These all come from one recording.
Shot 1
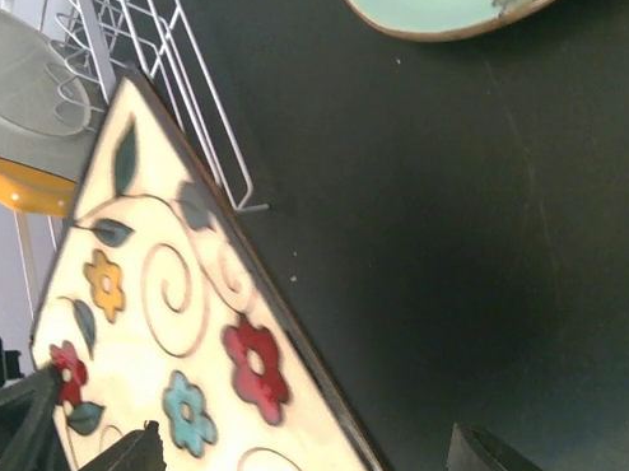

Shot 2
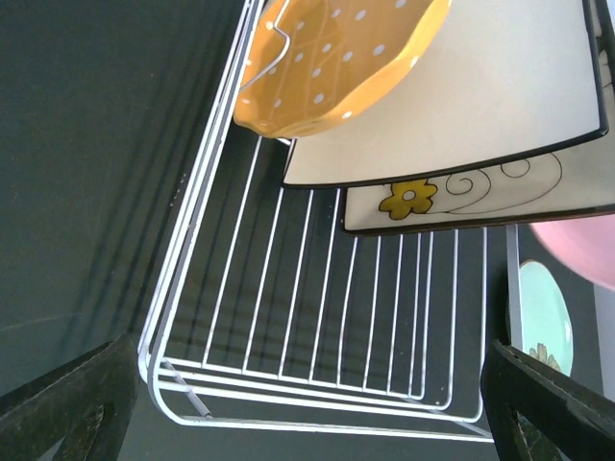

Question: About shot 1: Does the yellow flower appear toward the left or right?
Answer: Left

